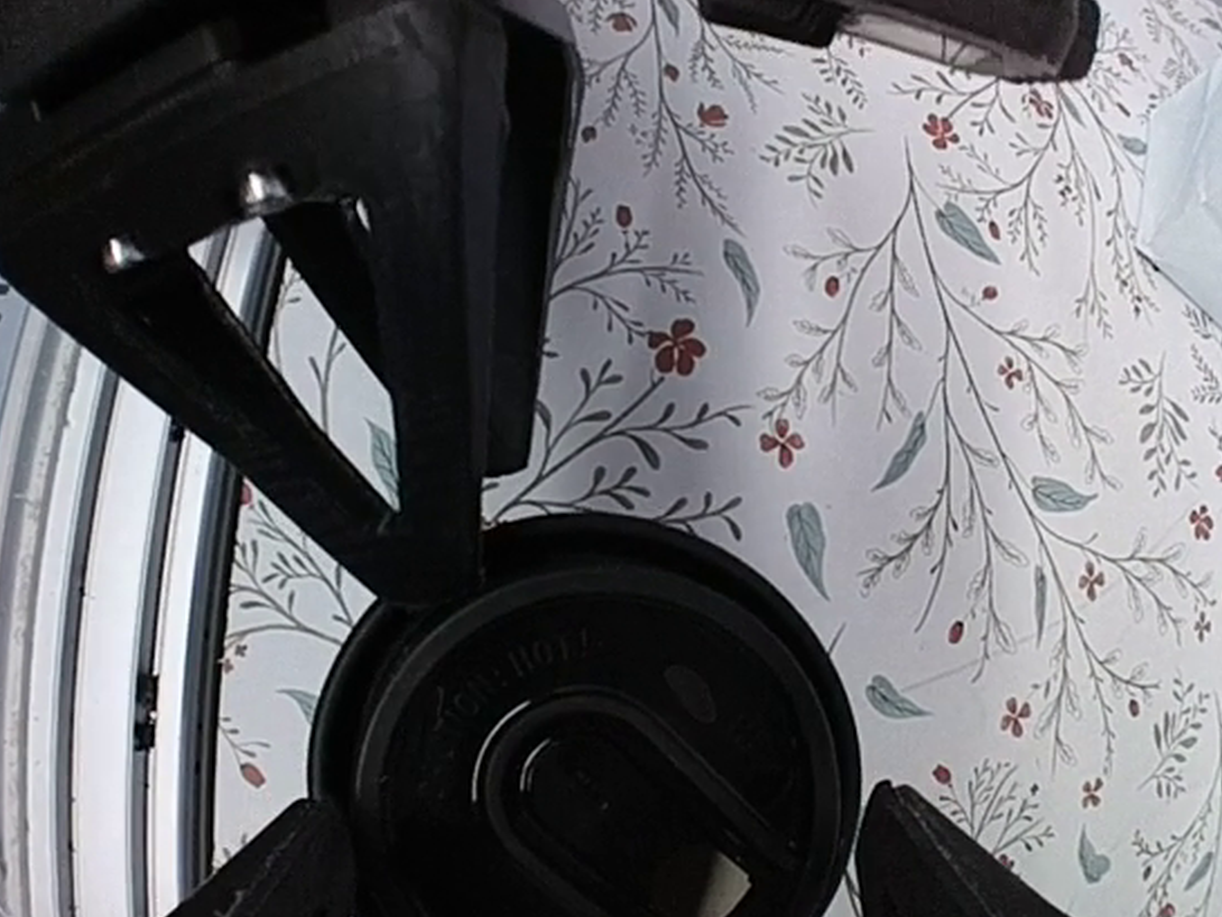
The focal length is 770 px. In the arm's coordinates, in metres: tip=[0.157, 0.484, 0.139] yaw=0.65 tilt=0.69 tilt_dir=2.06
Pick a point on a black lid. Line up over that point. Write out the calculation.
Black lid: pixel (586, 765)
Spot straight below the gripper: (591, 817)
Error right in the image ≈ 0.000 m
Error up in the image ≈ 0.008 m
Image right, in the arm's axes = (cos(yaw), sin(yaw)) = (cos(0.65), sin(0.65)) = (0.796, 0.605)
Image up, in the arm's axes = (-sin(yaw), cos(yaw)) = (-0.605, 0.796)
Move = error right × image right + error up × image up = 0.000 × (0.796, 0.605) + 0.008 × (-0.605, 0.796) = (-0.005, 0.006) m
New position = tip + move = (0.157, 0.484) + (-0.005, 0.006) = (0.152, 0.490) m
Length of the move = √((-0.005)² + 0.006²) = 0.008 m
Lined up already (within 0.02 m)? 0.008 < 0.02, so yes
